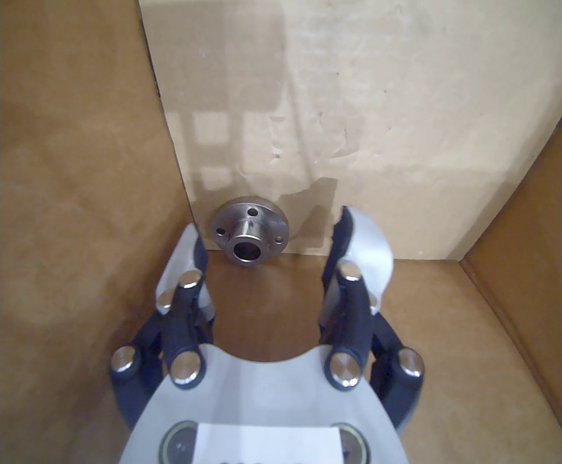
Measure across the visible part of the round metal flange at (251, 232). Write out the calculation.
Actual size ≈ 5.0 cm
Opposite edges: (235, 199), (265, 260)
Size in pixels = √((265 - 235)² + (260 - 199)²) = 68 px
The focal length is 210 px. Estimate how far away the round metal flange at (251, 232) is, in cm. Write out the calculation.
Distance from the camera = focal length · actual size / size in pixels = 210 · 5.0 / 68 = 15.4 cm
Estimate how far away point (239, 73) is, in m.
0.10
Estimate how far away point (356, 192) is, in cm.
14.0
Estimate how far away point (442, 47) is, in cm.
8.7
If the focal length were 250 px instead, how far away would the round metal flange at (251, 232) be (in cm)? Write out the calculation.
Distance from the camera = focal length · actual size / size in pixels = 250 · 5.0 / 68 = 18.4 cm
